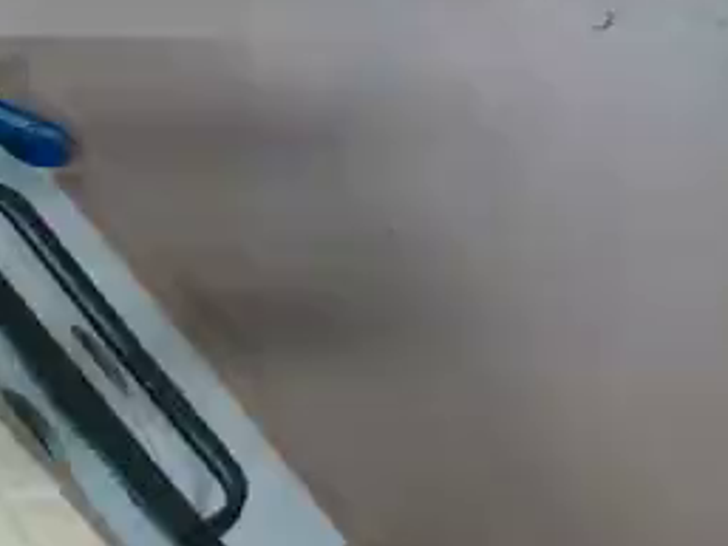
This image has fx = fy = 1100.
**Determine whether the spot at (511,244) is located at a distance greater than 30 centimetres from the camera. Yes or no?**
Yes

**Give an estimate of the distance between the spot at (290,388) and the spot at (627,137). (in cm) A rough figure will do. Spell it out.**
Twenty-two centimetres

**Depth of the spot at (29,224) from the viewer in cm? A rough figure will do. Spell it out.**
Forty-two centimetres

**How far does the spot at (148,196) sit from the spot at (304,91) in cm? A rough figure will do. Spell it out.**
Ten centimetres

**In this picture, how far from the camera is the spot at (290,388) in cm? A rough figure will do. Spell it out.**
Fifty-nine centimetres

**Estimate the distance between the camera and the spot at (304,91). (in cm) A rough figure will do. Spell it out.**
Fifty-six centimetres

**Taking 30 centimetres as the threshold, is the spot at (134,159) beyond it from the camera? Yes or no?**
Yes

